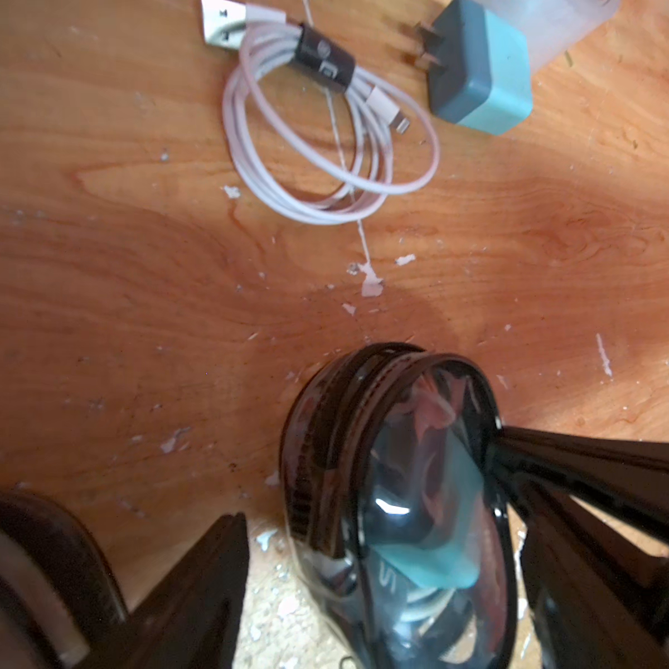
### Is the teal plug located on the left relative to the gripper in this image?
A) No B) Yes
A

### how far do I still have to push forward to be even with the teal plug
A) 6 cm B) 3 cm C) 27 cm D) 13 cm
D

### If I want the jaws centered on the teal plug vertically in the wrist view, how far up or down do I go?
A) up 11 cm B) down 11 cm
A

